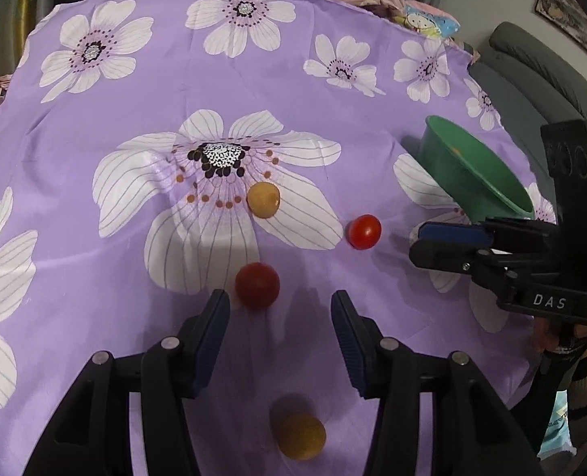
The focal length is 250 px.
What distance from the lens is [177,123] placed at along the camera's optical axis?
24.1cm

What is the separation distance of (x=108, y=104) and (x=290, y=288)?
35.1 cm

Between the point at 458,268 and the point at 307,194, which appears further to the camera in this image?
the point at 307,194

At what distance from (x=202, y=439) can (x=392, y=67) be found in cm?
84.8

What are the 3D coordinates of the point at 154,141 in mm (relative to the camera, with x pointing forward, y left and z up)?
(211, 141, 99)

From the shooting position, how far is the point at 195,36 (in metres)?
0.341

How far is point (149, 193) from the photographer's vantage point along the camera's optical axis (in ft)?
0.471

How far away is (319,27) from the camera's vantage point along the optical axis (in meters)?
0.443

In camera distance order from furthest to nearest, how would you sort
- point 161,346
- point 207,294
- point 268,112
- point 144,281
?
point 268,112
point 207,294
point 144,281
point 161,346

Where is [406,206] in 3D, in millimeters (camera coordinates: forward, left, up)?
(242, -120, 33)

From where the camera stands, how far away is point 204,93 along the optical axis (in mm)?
297

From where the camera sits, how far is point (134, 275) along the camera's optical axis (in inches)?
4.75

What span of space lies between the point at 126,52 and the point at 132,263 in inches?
18.21

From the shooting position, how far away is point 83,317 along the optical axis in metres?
0.108

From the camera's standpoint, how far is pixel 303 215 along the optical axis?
0.209m

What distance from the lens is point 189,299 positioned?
122 mm

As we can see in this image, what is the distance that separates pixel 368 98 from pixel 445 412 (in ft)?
1.789

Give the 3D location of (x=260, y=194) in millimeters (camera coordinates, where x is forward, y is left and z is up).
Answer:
(183, 24, 33)

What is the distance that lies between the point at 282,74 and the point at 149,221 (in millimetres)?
425

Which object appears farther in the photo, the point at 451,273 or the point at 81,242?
the point at 451,273

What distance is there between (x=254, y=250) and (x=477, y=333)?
21.4cm

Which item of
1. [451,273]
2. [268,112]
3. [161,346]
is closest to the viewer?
[161,346]

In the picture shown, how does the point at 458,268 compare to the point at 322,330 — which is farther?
the point at 322,330
